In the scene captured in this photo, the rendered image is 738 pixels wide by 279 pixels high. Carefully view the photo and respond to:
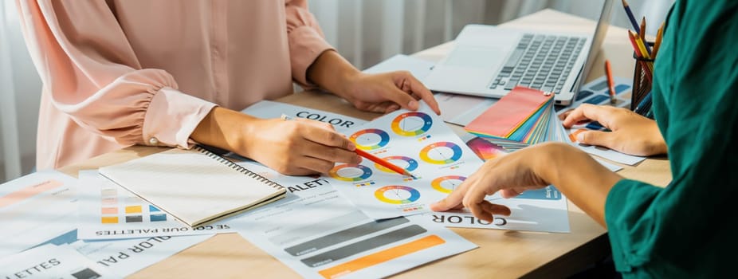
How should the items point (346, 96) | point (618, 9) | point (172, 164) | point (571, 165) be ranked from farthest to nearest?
point (618, 9)
point (346, 96)
point (172, 164)
point (571, 165)

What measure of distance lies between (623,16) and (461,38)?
165 cm

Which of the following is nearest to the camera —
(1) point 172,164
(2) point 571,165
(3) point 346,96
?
(2) point 571,165

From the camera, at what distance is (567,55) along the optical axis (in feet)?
5.35

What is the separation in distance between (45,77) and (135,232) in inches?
15.1

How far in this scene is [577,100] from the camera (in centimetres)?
148

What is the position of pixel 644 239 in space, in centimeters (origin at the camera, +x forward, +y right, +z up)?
(85, 29, -11)

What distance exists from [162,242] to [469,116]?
62 centimetres

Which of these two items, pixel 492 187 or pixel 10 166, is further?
pixel 10 166

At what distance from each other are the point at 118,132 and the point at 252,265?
45 centimetres

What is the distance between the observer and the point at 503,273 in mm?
946

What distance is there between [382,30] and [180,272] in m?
1.93

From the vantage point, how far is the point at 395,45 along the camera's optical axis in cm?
281

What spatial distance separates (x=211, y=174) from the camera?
116 centimetres

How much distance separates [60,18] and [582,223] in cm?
84

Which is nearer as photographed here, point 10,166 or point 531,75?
point 531,75

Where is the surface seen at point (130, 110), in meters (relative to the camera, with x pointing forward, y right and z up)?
(1.26, -0.38, 0.05)

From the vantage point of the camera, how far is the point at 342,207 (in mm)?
1085

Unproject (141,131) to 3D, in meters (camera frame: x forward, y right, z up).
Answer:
(1.27, -0.36, 0.01)

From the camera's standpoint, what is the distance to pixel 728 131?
79cm

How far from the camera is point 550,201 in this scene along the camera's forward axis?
43.8 inches

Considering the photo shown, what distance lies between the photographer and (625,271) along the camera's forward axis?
2.90 feet
